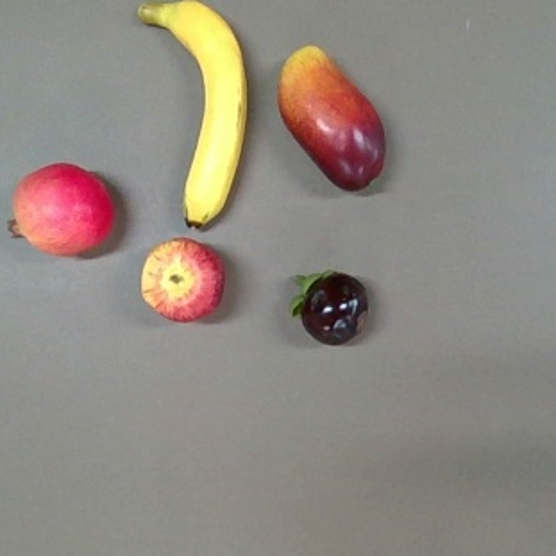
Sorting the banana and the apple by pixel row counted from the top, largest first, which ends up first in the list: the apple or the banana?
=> the apple
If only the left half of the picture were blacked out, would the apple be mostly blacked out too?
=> yes
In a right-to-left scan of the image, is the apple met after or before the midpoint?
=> after
